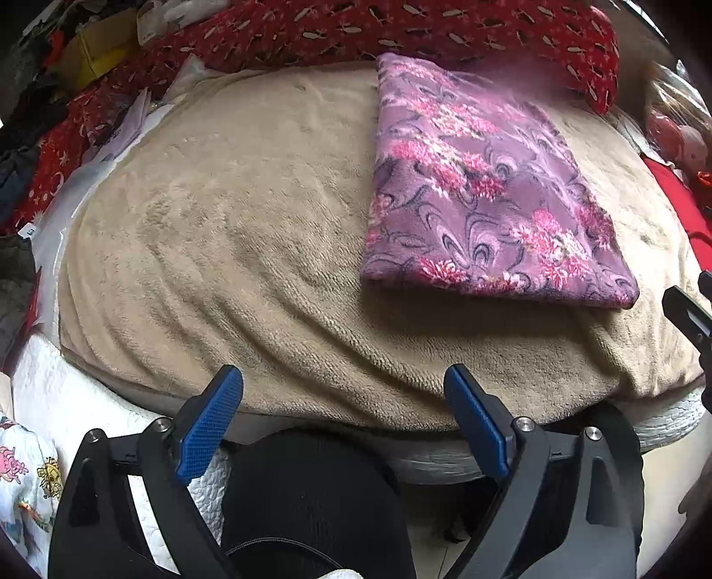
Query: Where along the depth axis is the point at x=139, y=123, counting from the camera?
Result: 40.7 cm
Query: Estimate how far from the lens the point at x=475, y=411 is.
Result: 7.8 cm
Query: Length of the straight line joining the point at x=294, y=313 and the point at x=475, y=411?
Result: 10.9 cm
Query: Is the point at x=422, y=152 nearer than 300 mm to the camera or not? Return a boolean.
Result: True
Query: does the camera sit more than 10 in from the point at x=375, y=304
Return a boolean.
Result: False
